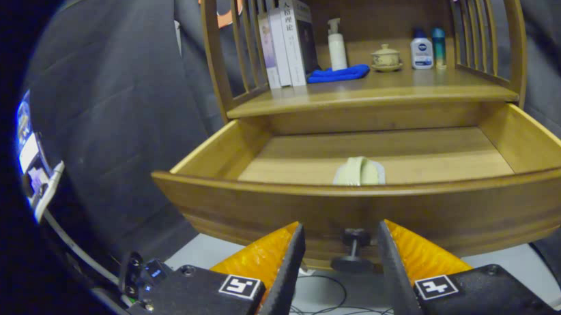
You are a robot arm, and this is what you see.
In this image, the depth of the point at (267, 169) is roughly 0.407 metres.
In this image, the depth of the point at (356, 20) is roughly 0.475 metres.
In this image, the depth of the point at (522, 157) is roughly 0.163 metres.
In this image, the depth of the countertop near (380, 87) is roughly 0.337 metres.
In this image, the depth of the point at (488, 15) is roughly 0.170 metres.
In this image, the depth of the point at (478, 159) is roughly 0.248 metres.
